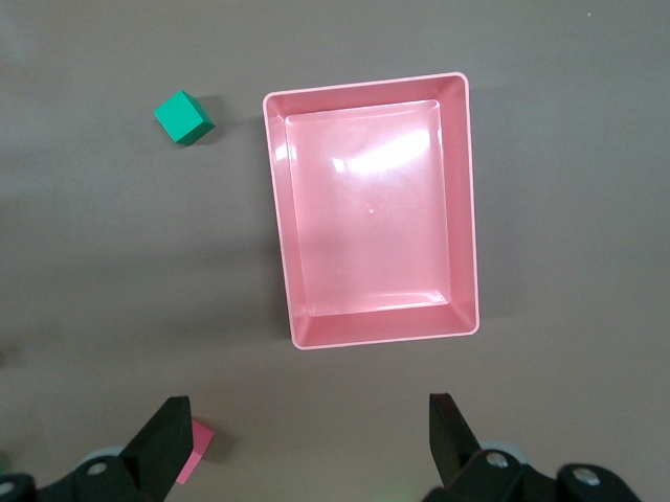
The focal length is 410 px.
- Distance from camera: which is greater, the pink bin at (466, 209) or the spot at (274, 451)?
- The spot at (274, 451).
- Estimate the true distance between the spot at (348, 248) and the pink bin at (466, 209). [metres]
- 0.180 metres.
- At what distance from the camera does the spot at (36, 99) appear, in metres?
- 0.573 metres.
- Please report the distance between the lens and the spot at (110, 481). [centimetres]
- 9.8 centimetres.
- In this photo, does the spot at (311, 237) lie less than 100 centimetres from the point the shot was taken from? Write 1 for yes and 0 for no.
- 1
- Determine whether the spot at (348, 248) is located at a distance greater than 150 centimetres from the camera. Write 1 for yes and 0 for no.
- 0
